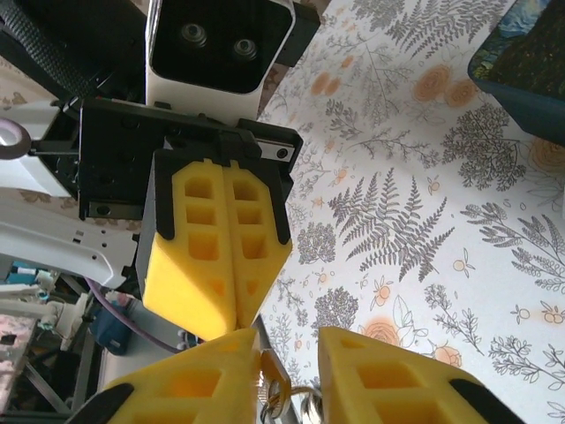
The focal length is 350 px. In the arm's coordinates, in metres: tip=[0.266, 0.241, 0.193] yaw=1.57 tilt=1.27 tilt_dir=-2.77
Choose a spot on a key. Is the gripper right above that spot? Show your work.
Key: at (269, 362)
Where the gripper would land: (542, 406)
Offset right in the picture ≈ -0.013 m
Offset up in the picture ≈ -0.002 m
Picture right, in the arm's axes = (cos(yaw), sin(yaw)) = (cos(1.57), sin(1.57)) = (0.001, 1.000)
Picture up, in the arm's axes = (-sin(yaw), cos(yaw)) = (-1.000, 0.001)
Move = offset right × picture right + offset up × picture up = -0.013 × (0.001, 1.000) + (-0.002) × (-1.000, 0.001) = (0.002, -0.013) m
Target = tip + move = (0.266, 0.241) + (0.002, -0.013) = (0.268, 0.228) m
Distance to move = √(0.002² + (-0.013)²) = 0.013 m
Lined up (within 0.02 m)? 0.013 < 0.02, so yes
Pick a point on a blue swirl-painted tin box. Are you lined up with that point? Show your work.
Blue swirl-painted tin box: at (530, 71)
Where the gripper would land: (542, 406)
Offset right in the picture ≈ 0.083 m, after correcting for the viewing angle (in raw pixels, the point is left of the landing spot)
Offset up in the picture ≈ 0.140 m
Picture right, in the arm's axes = (cos(yaw), sin(yaw)) = (cos(1.57), sin(1.57)) = (0.001, 1.000)
Picture up, in the arm's axes = (-sin(yaw), cos(yaw)) = (-1.000, 0.001)
Move = offset right × picture right + offset up × picture up = 0.083 × (0.001, 1.000) + 0.140 × (-1.000, 0.001) = (-0.140, 0.083) m
Target = tip + move = (0.266, 0.241) + (-0.140, 0.083) = (0.126, 0.324) m
Distance to move = √((-0.140)² + 0.083²) = 0.163 m
Lined up (within 0.02 m)? 0.163 ≥ 0.02, so no
